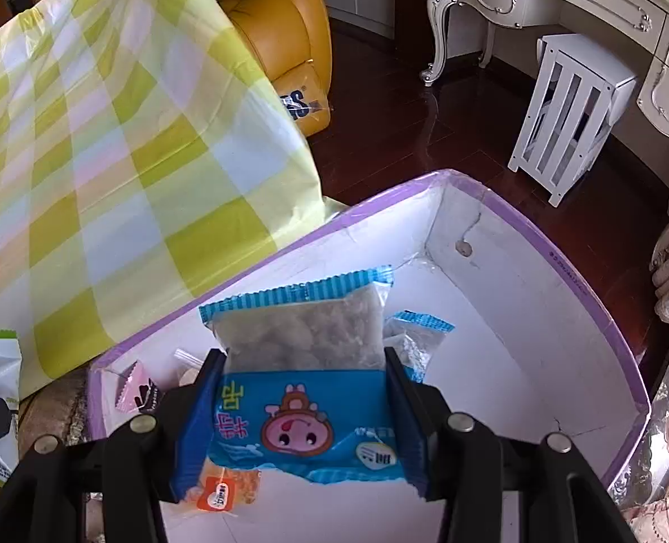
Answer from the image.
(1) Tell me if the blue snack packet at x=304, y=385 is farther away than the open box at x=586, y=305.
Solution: nope
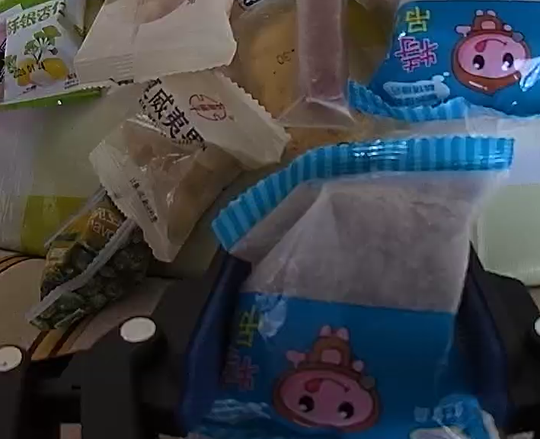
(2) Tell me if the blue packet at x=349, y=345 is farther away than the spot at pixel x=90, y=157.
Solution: nope
